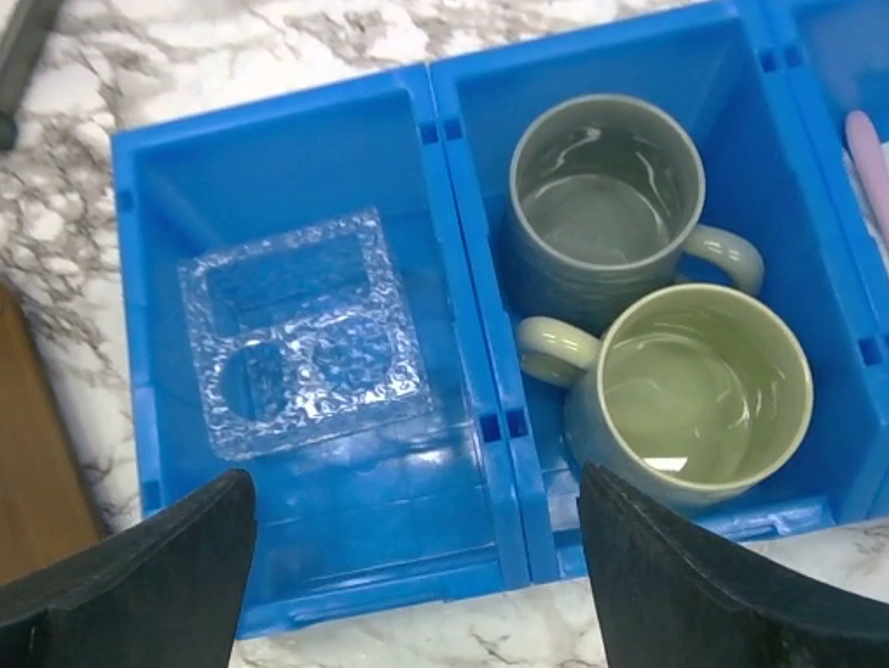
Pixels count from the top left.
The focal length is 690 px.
From where this photo was taken, how far away is the pale green mug? Answer in millimeters.
367mm.
From where this photo was taken, how far away is the blue bin near (395, 514)? Answer in millimeters.
380mm.
From this photo, how wide is the blue bin near (395, 514)? Answer in millimeters.
149mm.
How long is it, the blue bin near (395, 514)? Answer in millimeters.
240mm.
